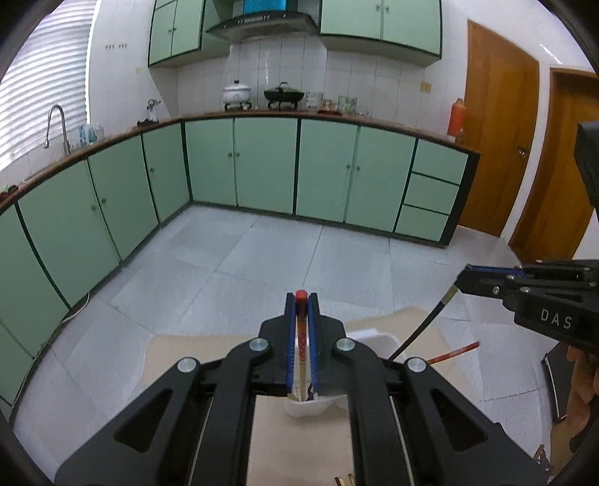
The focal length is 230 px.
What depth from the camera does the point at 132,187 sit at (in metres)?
1.142

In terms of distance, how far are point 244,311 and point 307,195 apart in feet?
2.980

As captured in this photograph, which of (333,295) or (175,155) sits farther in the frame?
(175,155)

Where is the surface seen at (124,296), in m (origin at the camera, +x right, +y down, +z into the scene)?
(-0.988, 0.288, 0.985)

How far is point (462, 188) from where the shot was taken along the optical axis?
4.027 feet

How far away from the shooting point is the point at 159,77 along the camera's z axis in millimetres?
1446

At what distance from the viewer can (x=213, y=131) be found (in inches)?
56.76

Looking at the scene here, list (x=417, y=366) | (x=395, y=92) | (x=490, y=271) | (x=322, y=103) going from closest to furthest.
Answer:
(x=417, y=366)
(x=490, y=271)
(x=322, y=103)
(x=395, y=92)

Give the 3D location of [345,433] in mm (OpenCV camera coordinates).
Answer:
(65, 275, 248)

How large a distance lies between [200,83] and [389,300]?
2450 mm

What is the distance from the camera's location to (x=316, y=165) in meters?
1.429

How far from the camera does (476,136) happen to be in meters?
1.397

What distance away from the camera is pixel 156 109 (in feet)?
5.181

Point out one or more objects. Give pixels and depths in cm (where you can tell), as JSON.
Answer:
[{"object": "white holder", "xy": [307, 408], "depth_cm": 22.9}, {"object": "red-tipped chopstick", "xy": [300, 329]}]

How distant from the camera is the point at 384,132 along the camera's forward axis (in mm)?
1193

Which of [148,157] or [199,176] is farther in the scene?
[199,176]

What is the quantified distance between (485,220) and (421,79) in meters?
1.495

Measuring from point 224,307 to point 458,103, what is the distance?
6.728ft
